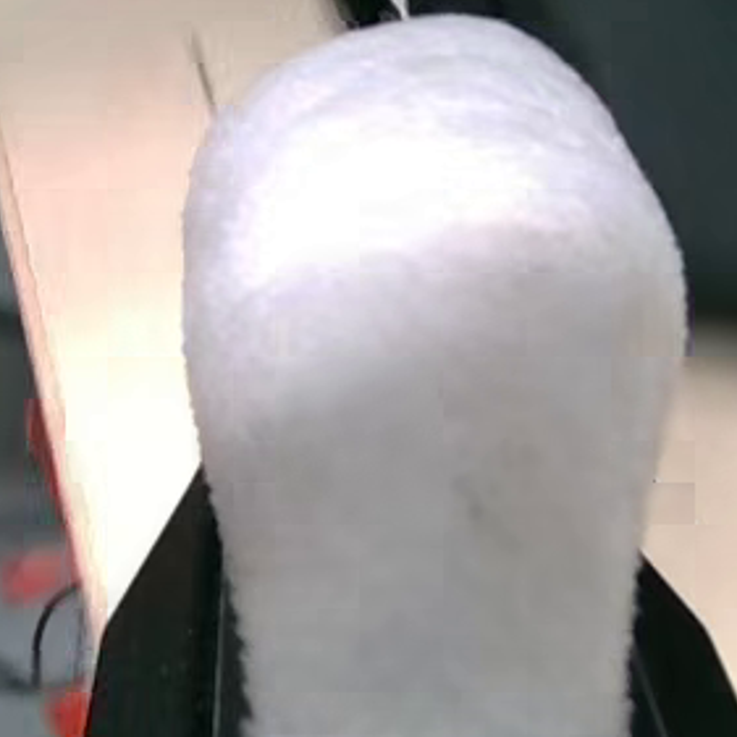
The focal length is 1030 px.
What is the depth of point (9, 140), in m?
0.21
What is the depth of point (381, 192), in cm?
5.8
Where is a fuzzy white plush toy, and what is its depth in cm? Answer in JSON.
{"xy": [431, 447], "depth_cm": 5.6}
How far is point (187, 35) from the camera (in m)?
0.20
